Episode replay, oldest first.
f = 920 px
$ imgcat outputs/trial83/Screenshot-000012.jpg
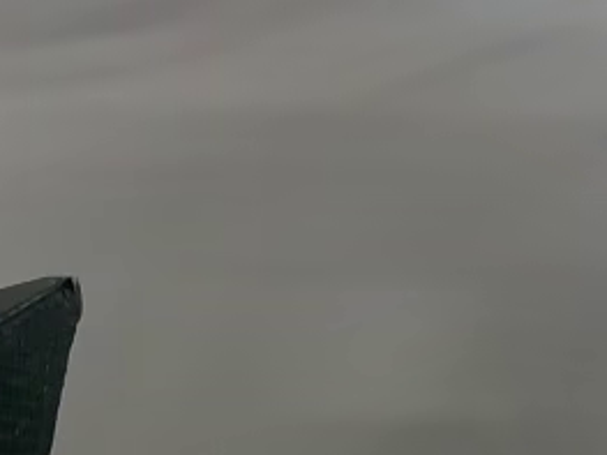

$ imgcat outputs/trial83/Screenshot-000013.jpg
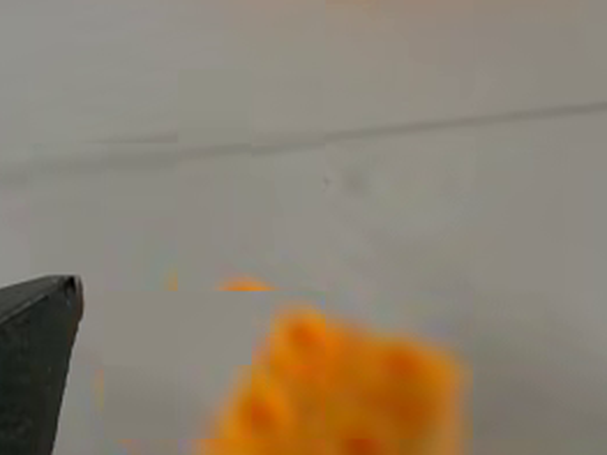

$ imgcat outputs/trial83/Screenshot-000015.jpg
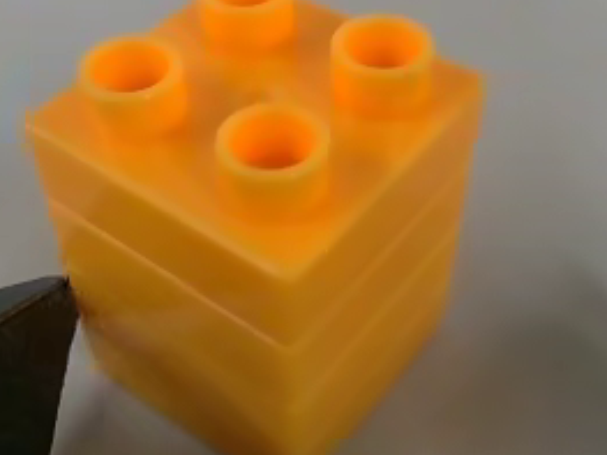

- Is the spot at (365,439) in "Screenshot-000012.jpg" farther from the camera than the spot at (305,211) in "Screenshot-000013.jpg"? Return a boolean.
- false
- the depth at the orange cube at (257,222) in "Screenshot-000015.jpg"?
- 7.9 centimeters
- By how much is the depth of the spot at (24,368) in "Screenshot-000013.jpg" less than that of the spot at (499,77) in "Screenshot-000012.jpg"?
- 15.5 centimeters
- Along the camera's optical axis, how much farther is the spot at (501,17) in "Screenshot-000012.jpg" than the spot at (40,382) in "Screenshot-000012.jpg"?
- 17.8 centimeters
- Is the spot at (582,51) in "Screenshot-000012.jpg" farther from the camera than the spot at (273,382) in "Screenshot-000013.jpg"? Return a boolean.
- true
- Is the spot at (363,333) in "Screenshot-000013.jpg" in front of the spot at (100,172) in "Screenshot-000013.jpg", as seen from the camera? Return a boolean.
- true
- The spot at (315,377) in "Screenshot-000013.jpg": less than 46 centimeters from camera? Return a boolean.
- true
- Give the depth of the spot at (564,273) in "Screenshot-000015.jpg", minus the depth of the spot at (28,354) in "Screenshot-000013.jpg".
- 3.8 centimeters
